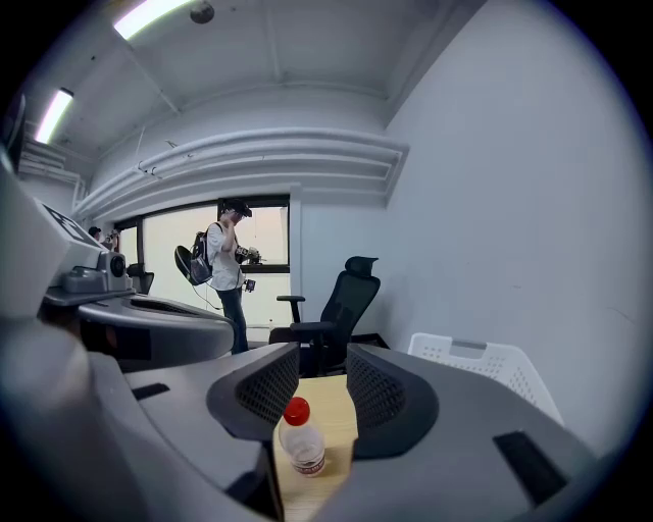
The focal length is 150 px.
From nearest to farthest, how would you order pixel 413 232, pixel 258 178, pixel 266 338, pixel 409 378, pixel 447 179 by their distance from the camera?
pixel 409 378 < pixel 447 179 < pixel 413 232 < pixel 258 178 < pixel 266 338

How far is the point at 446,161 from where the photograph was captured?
69.7 cm

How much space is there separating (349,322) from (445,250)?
31.41 inches

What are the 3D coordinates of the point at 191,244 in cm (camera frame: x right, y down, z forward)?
(-176.9, -33.1, 167.7)

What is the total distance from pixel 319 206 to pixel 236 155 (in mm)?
944

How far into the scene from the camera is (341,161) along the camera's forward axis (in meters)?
1.387

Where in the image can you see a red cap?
(296, 411)

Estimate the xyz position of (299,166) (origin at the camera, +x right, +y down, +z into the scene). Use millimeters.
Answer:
(-258, -1077, 1441)

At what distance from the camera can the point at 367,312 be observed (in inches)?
67.34

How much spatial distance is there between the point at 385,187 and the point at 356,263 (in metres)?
1.000

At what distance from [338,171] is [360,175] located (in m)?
0.248

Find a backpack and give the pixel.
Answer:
(200, 259)

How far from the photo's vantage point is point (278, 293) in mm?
1855

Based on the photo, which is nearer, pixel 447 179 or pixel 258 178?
pixel 447 179

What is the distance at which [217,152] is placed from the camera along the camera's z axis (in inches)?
40.70

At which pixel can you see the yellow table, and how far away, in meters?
(329, 400), 0.352 meters

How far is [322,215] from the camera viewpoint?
1537mm

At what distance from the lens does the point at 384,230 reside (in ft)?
5.244

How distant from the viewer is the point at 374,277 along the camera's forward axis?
1.037 meters
